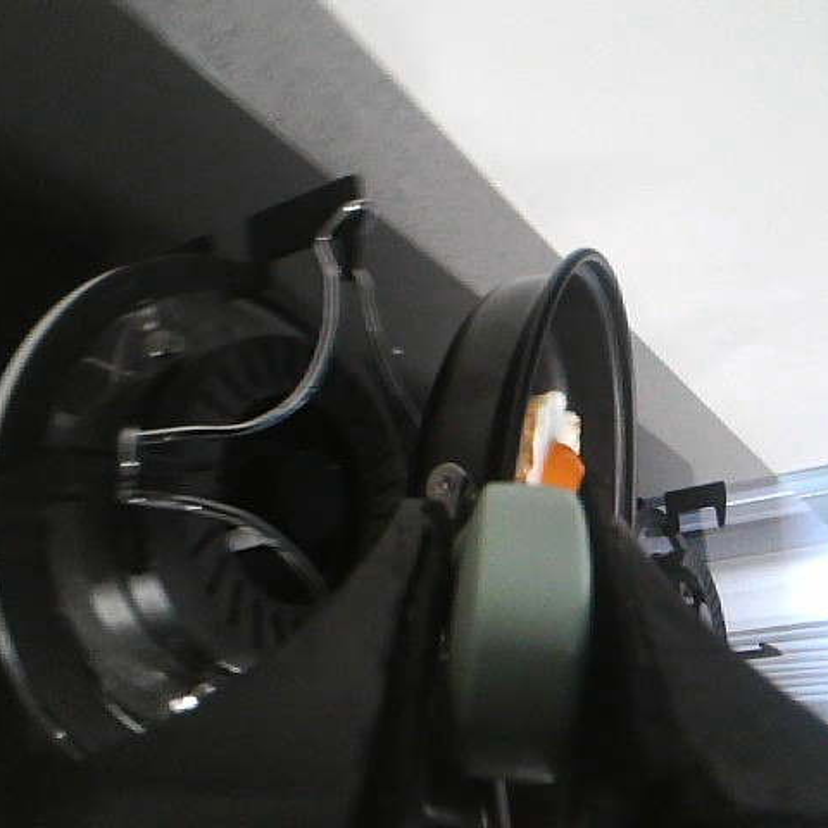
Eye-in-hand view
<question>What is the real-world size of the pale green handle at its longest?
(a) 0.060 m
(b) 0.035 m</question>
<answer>b</answer>
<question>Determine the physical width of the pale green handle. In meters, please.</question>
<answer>0.016 m.</answer>
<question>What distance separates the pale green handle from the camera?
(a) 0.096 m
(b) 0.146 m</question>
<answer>a</answer>
